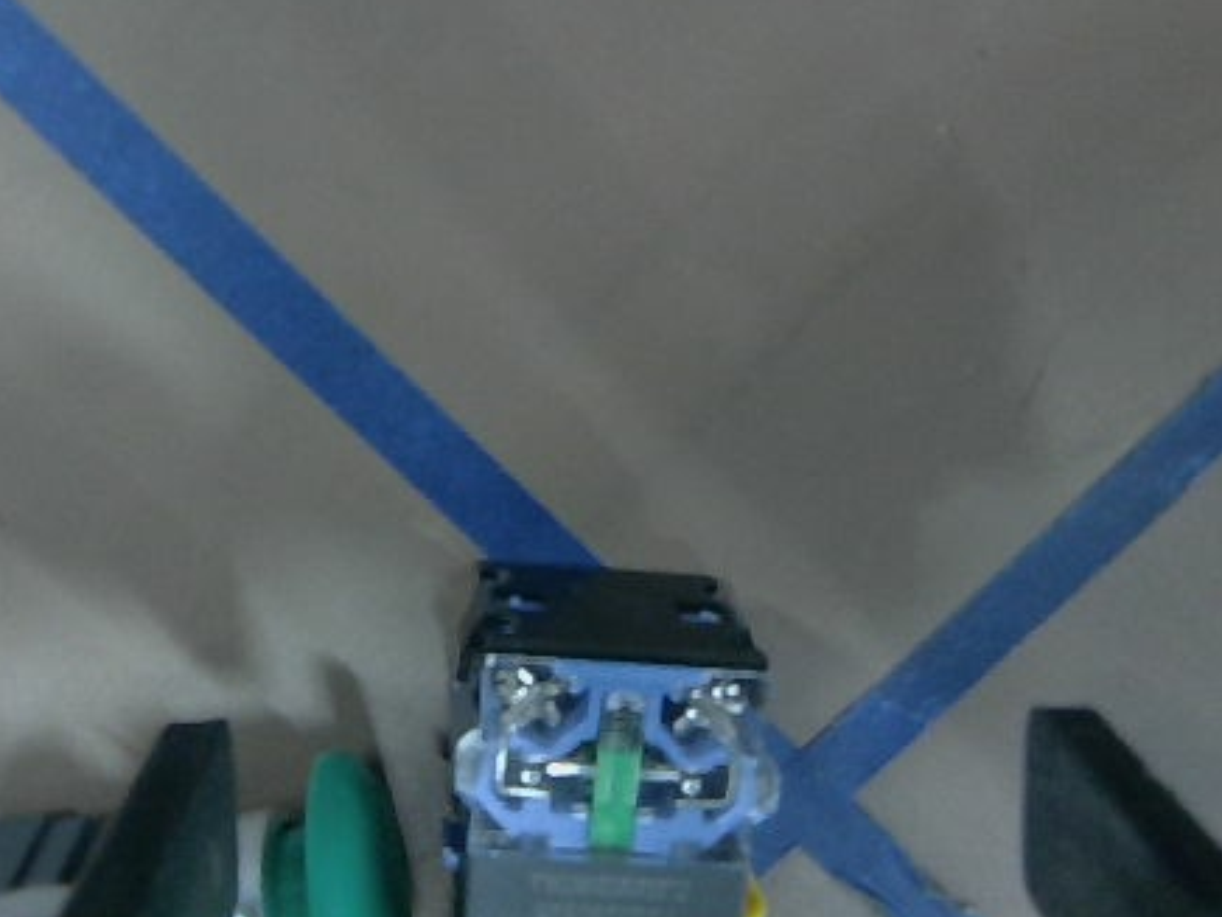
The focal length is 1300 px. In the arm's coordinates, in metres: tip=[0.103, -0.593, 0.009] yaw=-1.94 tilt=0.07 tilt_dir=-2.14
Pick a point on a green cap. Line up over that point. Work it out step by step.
Green cap: at (348, 873)
Where the gripper would land: (618, 746)
Gap right in the image ≈ -0.034 m
Gap up in the image ≈ -0.010 m
Image right, in the arm's axes = (cos(yaw), sin(yaw)) = (cos(-1.94), sin(-1.94)) = (-0.361, -0.933)
Image up, in the arm's axes = (-sin(yaw), cos(yaw)) = (0.933, -0.361)
Move = gap right · image right + gap up · image up = -0.034 · (-0.361, -0.933) + (-0.010) · (0.933, -0.361) = (0.003, 0.035) m
New position = tip + move = (0.103, -0.593) + (0.003, 0.035) = (0.106, -0.558) m
Length of the move = √(0.003² + 0.035²) = 0.035 m
Lined up to begin with (within 0.02 m)? 0.035 ≥ 0.02, so no
